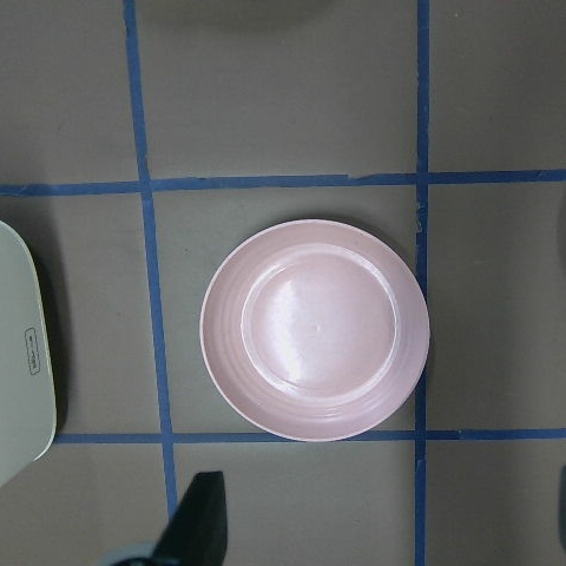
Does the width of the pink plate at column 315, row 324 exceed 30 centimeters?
no
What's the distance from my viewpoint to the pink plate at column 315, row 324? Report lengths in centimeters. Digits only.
50.3
